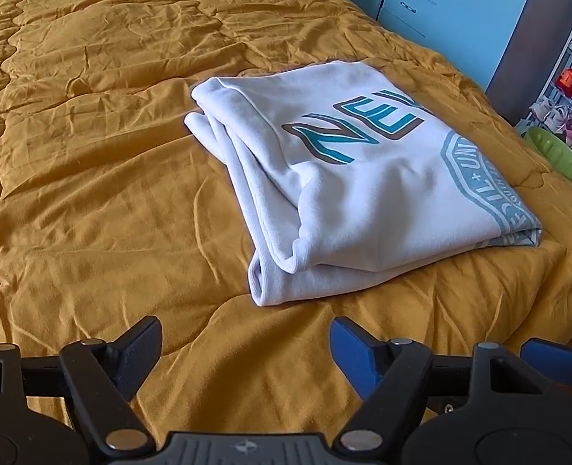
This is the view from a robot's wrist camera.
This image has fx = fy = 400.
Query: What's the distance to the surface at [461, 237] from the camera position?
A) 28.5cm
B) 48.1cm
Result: A)
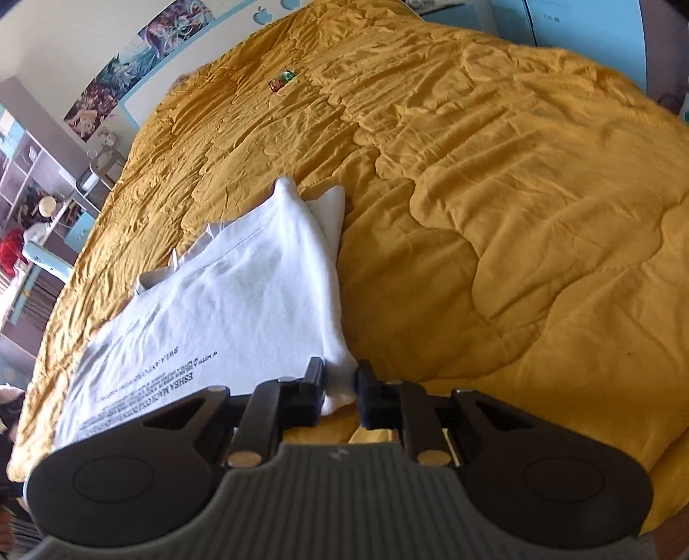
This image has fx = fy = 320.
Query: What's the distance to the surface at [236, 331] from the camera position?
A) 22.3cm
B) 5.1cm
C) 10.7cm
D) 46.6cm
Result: A)
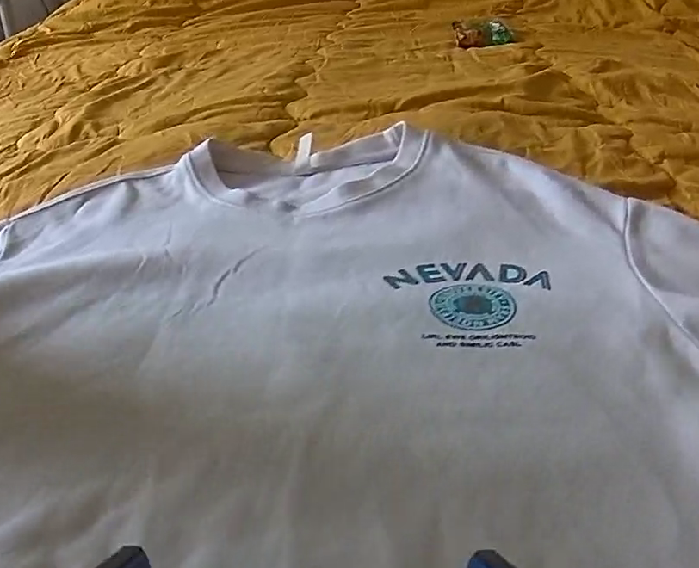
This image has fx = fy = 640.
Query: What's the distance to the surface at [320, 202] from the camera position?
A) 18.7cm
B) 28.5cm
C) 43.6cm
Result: C)
